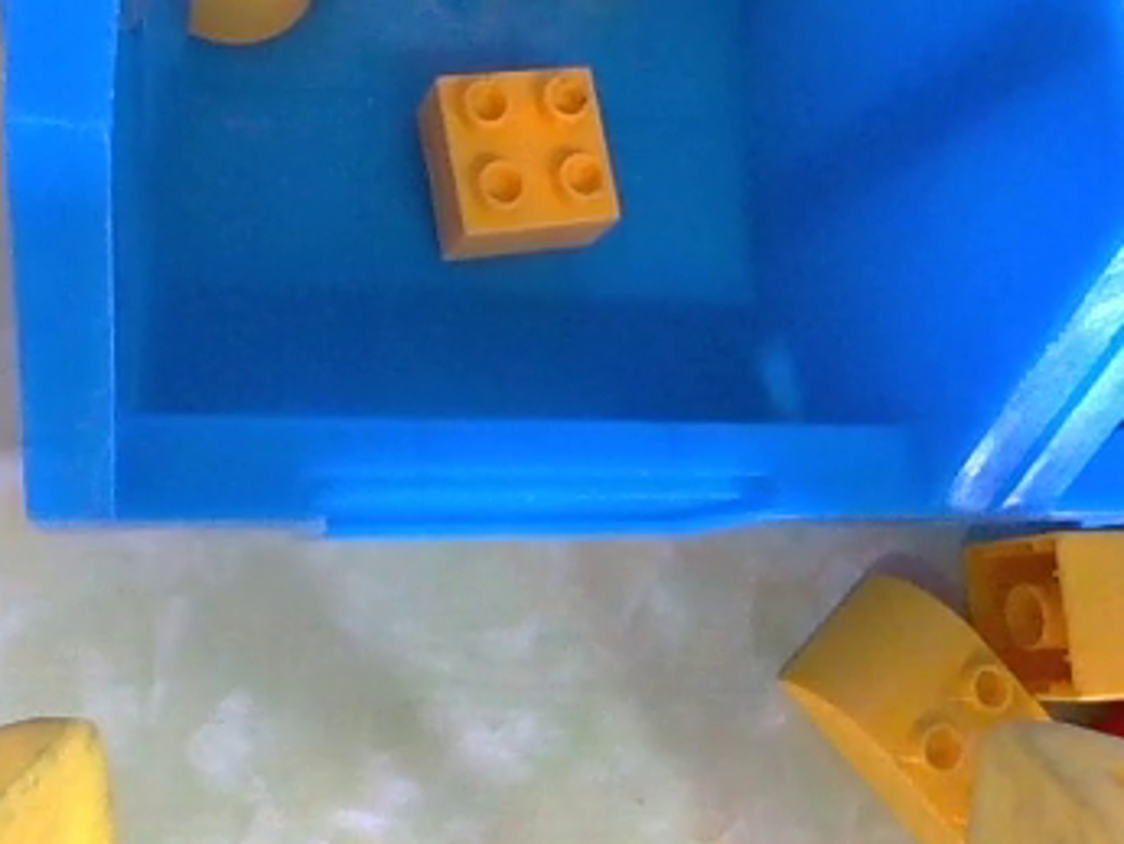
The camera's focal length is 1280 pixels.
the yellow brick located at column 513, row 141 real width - 0.035 metres.
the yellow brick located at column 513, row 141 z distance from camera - 0.245 metres.
